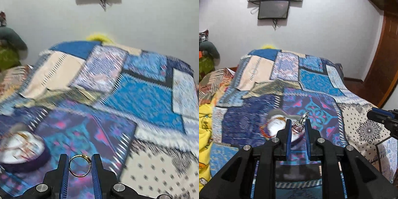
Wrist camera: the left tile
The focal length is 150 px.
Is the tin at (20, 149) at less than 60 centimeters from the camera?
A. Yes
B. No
A
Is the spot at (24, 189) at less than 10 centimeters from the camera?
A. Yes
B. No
B
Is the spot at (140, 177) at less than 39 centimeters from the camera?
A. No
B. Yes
B
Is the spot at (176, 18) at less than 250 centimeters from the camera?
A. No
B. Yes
B
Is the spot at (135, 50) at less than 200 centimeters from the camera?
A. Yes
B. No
A
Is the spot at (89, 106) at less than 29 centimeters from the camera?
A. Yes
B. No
B
